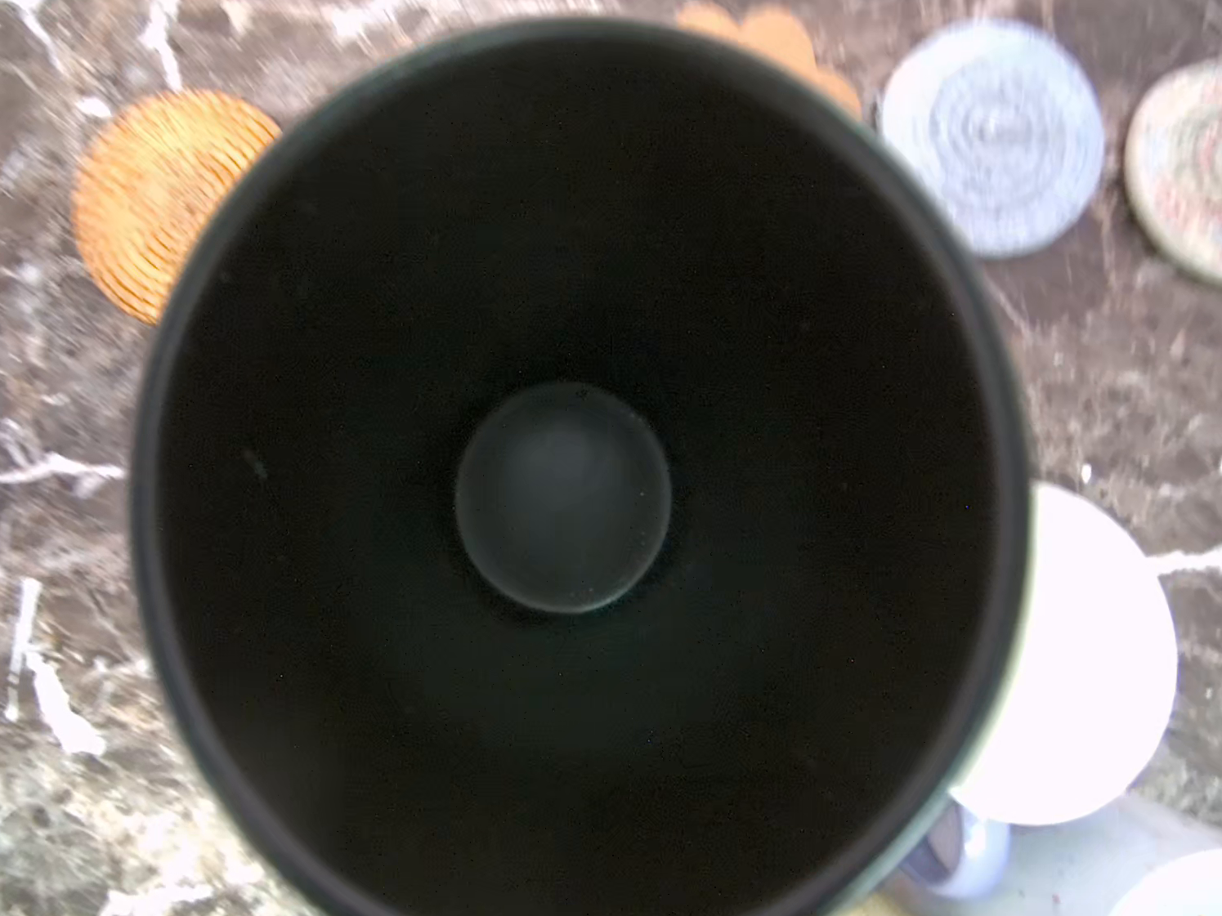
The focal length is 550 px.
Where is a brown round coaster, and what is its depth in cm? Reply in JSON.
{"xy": [165, 161], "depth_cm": 25.5}
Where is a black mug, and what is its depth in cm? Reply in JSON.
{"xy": [579, 494], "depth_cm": 14.1}
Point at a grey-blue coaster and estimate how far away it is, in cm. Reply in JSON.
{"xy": [993, 127], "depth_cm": 25.9}
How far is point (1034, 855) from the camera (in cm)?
17.0
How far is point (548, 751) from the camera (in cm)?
8.7
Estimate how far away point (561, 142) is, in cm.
6.8
